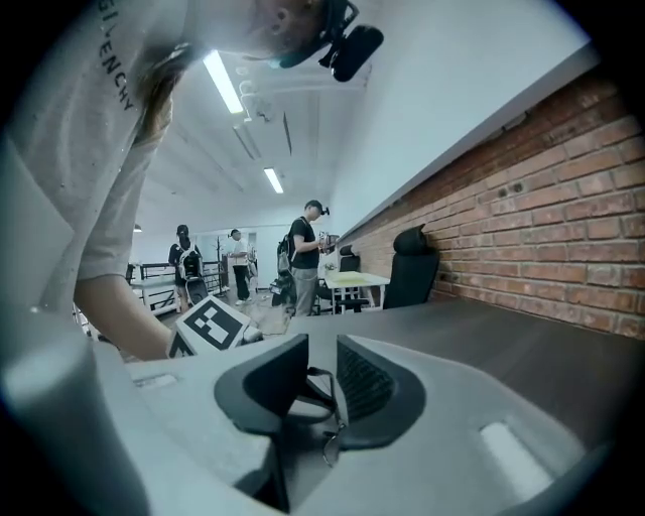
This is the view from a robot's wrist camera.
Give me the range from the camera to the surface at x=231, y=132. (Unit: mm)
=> The surface at x=231, y=132 sits about 2071 mm away.
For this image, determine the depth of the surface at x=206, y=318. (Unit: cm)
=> 13.8 cm, roughly.
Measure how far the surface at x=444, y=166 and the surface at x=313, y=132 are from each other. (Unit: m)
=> Best guess: 2.457 m.
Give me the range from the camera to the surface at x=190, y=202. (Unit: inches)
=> 150.7 in from the camera.
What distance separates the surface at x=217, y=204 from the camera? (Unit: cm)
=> It's roughly 417.3 cm from the lens.
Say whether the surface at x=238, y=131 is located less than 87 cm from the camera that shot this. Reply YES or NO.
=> NO.
